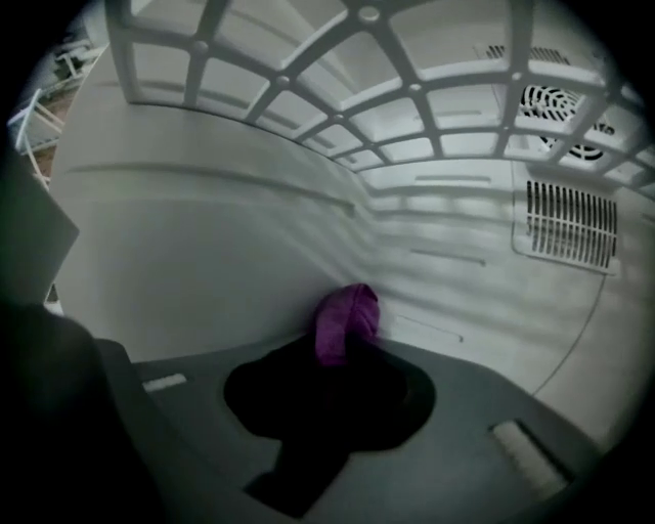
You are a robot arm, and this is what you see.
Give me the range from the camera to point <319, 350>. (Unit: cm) About 9.3 centimetres.
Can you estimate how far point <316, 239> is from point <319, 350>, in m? About 0.075 metres.
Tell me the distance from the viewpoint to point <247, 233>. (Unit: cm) About 7.6 centimetres.
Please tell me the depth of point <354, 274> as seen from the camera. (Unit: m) About 0.144 metres.
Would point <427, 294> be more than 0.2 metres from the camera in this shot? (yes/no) No.
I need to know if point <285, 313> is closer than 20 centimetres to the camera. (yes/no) Yes.
